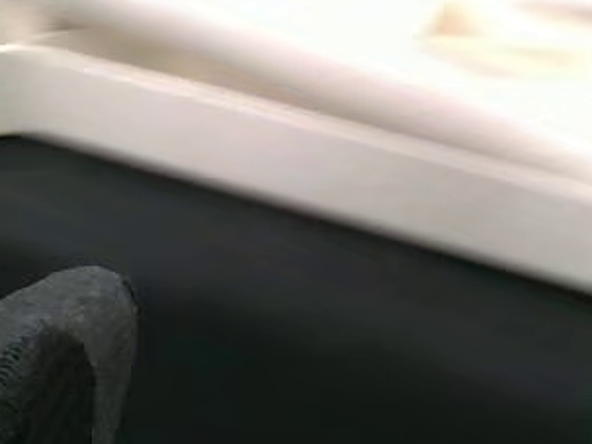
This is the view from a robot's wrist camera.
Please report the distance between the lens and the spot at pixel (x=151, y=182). about 25.7 centimetres
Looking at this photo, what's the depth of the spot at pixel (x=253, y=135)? about 24.1 centimetres
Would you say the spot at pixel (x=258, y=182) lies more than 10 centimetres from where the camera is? yes
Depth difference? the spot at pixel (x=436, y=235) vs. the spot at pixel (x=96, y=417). about 15.4 centimetres
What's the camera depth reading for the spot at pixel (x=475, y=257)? about 24.1 centimetres
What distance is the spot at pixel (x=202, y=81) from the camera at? about 25.5 centimetres
